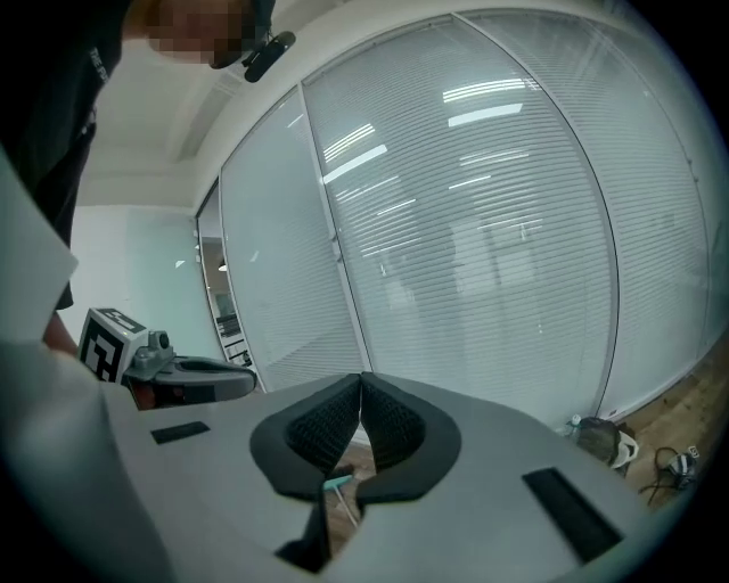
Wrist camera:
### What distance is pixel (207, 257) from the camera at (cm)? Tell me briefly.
Roughly 163.4 centimeters.

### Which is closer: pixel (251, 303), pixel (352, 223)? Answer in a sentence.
Pixel (352, 223) is nearer the lens.

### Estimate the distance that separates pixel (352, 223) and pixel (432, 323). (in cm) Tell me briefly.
50.4 centimeters

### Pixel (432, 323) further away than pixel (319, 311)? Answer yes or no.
No.

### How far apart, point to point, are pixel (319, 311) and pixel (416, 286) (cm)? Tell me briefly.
47.4 centimeters or so.

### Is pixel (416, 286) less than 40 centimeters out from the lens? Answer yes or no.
No.

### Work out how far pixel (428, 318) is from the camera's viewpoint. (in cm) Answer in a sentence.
The camera is 61.2 centimeters from pixel (428, 318).

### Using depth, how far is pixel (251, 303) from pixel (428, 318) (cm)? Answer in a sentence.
I'd say 114.4 centimeters.

